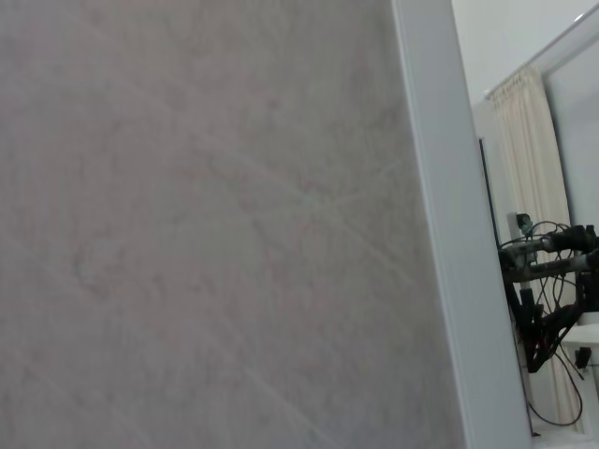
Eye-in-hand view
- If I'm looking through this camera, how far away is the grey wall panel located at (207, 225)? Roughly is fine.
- 485 mm
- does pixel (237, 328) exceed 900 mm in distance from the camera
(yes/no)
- no
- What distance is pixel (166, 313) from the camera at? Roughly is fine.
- 467 mm
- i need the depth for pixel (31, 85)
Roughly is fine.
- 495 mm
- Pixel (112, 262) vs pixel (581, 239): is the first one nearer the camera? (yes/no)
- yes
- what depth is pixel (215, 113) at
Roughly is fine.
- 506 mm
